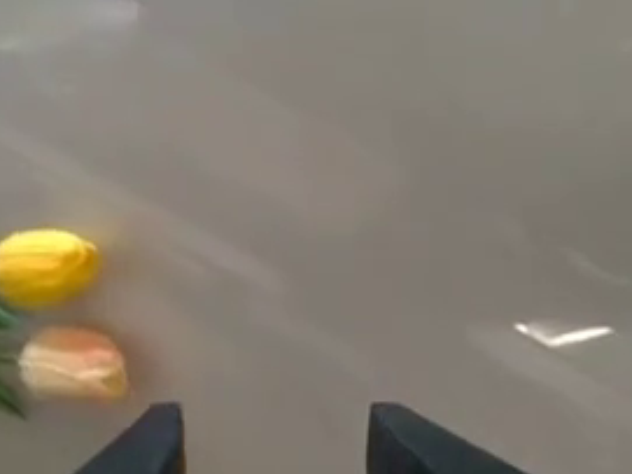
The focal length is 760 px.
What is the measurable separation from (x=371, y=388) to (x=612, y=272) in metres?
0.10

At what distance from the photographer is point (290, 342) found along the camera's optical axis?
32.1 cm

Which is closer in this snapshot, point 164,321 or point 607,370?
point 607,370

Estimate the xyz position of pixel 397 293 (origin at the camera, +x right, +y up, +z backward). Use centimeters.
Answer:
(3.2, -2.3, -31.3)

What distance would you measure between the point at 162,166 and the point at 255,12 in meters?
0.07

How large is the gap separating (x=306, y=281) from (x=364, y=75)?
0.281 ft

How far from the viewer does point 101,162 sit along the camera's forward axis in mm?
333

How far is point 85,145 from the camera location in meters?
0.33

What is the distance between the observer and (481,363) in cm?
30.8

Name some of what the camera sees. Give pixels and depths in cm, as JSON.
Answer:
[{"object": "pale orange tulip", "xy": [73, 363], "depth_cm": 30.4}, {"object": "yellow tulip", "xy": [43, 267], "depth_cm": 29.8}]

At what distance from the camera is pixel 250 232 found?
322 mm

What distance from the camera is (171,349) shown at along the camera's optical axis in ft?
1.09

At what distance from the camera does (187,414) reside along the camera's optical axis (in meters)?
0.33

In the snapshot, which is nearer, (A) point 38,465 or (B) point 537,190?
(B) point 537,190

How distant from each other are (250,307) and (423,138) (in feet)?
0.32

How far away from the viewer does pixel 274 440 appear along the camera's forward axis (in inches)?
12.75

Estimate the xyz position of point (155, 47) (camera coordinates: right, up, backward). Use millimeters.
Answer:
(-70, 81, -327)
